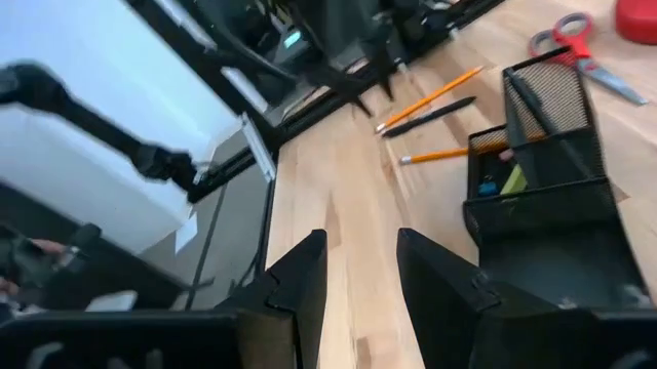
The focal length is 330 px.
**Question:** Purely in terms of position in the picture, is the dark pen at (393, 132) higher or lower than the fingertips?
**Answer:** Higher.

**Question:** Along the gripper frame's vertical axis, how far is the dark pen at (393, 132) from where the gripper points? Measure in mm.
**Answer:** Down 49 mm.

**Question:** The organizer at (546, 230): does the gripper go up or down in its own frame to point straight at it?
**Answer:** Down.

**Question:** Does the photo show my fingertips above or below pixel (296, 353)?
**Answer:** Above.

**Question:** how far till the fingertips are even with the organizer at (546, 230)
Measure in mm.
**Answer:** Roughly 156 mm.

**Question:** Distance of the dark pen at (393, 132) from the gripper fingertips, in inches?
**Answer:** Approximately 16.7 in.

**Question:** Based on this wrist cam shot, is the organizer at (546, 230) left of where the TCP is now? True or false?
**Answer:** False.

